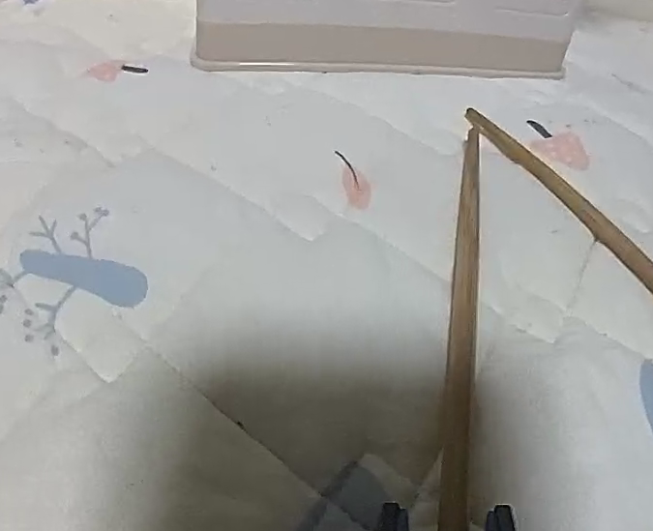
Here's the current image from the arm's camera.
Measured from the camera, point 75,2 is 29.5 cm away.
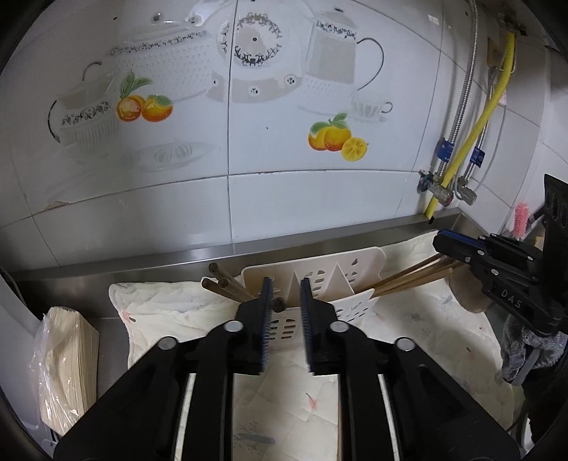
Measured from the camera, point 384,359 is 6.4 cm away.
